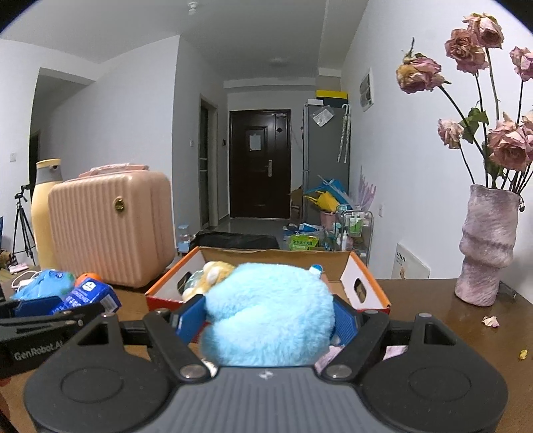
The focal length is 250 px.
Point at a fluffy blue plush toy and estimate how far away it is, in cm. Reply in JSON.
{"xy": [270, 313], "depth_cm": 11.9}
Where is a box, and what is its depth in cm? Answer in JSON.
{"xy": [370, 286], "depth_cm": 36.2}
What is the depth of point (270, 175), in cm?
464.6
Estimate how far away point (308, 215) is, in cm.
296.2
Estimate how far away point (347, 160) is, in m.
2.749
